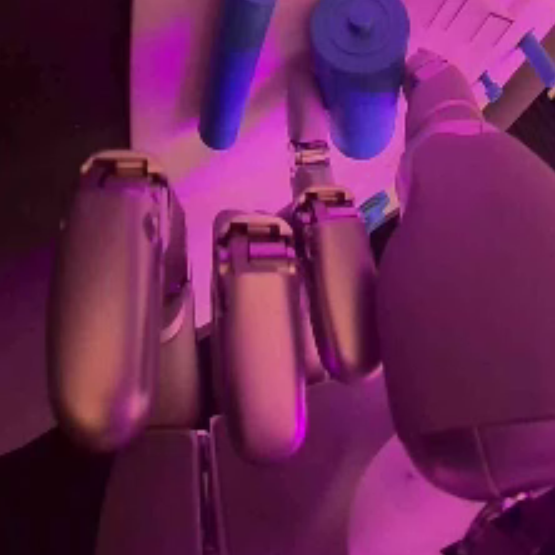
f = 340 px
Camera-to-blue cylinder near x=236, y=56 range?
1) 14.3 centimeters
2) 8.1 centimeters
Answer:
2) 8.1 centimeters
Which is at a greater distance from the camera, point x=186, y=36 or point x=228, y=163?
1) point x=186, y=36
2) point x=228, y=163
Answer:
2) point x=228, y=163
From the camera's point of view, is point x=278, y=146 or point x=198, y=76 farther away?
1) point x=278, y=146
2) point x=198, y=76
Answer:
1) point x=278, y=146
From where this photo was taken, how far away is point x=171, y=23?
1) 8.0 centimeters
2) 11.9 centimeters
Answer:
1) 8.0 centimeters
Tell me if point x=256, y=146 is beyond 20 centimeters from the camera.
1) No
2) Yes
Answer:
1) No
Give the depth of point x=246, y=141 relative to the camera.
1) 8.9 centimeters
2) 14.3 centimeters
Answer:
2) 14.3 centimeters
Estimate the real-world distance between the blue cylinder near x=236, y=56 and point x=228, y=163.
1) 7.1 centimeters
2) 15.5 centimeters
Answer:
1) 7.1 centimeters
